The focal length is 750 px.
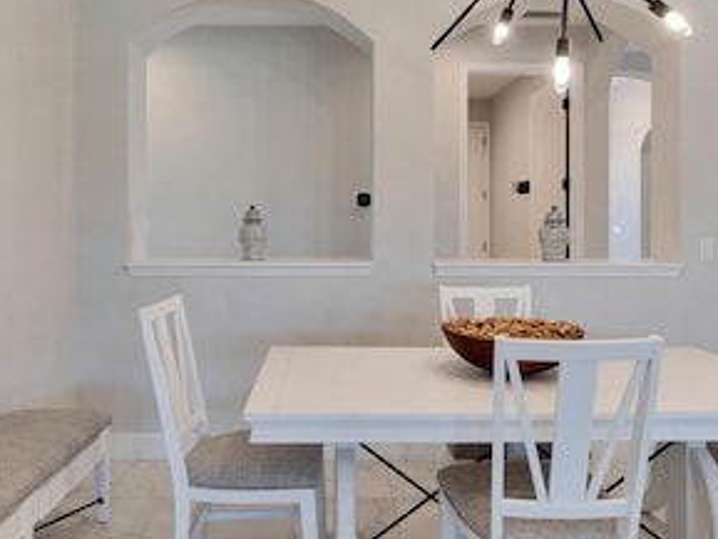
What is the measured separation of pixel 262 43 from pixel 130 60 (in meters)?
1.89

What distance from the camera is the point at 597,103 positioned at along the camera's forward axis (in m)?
5.49

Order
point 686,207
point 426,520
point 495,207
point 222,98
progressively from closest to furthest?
1. point 426,520
2. point 686,207
3. point 222,98
4. point 495,207

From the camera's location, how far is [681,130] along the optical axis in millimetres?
3665

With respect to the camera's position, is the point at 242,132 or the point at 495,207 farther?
the point at 495,207

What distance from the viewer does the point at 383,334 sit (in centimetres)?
375

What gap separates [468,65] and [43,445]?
3989 millimetres

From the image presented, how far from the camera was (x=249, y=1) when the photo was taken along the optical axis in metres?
3.78

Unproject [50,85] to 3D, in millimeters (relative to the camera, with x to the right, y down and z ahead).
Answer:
(-1388, -835, 3275)

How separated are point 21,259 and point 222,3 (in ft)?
5.42

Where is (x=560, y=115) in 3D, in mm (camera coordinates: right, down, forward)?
(1643, -1277, 6021)

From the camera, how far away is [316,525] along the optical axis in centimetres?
237

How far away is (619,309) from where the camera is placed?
12.3ft

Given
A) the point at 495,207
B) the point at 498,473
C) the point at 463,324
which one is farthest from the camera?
the point at 495,207

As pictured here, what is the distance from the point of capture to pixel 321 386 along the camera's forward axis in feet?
7.56

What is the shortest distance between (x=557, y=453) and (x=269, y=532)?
57.3 inches

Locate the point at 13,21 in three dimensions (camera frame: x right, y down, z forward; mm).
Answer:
(-1382, -999, 2881)

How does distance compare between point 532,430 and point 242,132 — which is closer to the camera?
point 532,430

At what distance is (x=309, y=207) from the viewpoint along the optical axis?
544 centimetres

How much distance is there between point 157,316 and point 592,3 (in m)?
2.70

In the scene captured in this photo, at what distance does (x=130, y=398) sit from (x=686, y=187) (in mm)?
2936

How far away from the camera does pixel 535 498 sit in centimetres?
210

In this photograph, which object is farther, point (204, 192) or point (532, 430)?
point (204, 192)
